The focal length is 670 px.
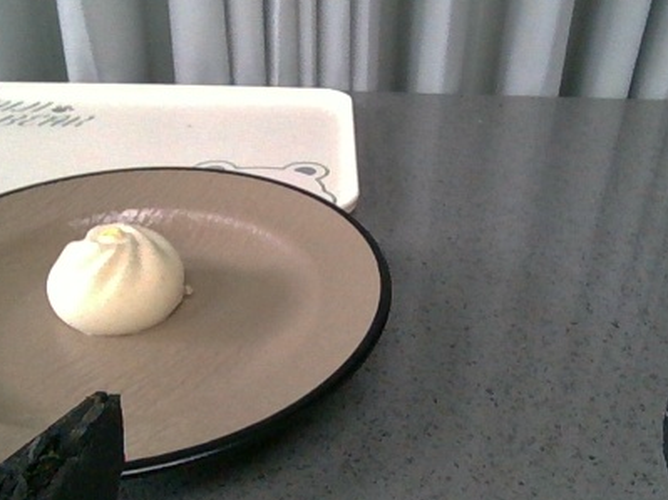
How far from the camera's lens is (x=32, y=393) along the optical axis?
259 mm

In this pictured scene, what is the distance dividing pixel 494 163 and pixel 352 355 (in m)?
0.343

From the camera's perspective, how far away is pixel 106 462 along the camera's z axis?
0.091 metres

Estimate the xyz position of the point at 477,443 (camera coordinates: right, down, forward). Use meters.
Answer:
(0.058, 0.078, 0.266)

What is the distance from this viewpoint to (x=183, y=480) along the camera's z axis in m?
0.246

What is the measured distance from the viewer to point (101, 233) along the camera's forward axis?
0.933 feet

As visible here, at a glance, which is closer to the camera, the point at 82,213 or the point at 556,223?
the point at 82,213

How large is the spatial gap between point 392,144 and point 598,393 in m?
0.321

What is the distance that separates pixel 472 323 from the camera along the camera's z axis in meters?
0.340

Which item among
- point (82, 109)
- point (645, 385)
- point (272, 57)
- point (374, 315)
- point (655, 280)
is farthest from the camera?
point (272, 57)

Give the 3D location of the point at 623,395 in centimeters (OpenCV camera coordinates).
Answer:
(12.8, 6.4, 29.4)

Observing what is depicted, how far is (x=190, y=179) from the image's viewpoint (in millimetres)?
369

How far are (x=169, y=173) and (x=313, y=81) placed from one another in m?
0.380

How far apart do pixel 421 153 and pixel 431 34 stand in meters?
0.200

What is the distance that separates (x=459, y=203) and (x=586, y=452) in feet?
0.767

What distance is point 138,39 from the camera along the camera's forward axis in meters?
0.710

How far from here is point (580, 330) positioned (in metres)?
0.337

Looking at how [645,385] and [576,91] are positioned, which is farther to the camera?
[576,91]

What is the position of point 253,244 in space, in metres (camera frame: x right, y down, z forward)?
(-0.041, -0.002, 0.342)

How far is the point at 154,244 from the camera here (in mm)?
289

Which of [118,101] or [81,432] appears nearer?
[81,432]

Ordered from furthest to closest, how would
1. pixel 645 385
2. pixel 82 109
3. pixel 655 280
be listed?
1. pixel 82 109
2. pixel 655 280
3. pixel 645 385
